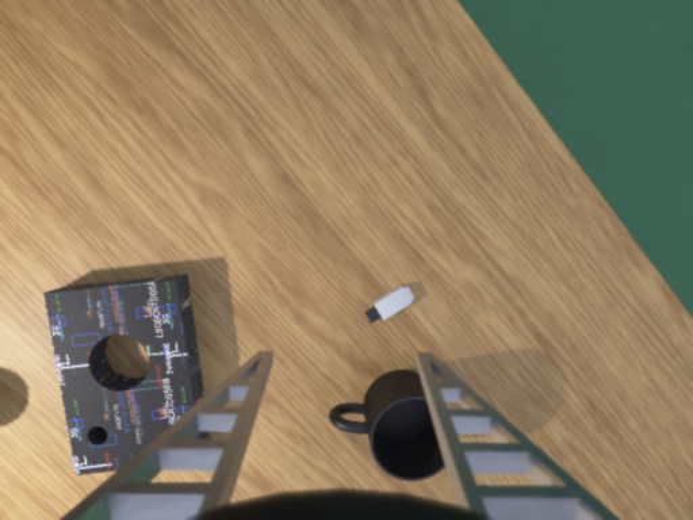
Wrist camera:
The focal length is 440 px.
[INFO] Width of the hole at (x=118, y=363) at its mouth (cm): 5 centimeters
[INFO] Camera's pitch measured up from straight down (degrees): 7°
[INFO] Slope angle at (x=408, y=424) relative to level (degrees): 0°
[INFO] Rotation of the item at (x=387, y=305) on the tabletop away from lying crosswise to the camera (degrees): 32°
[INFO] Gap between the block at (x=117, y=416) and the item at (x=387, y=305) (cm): 16 centimeters
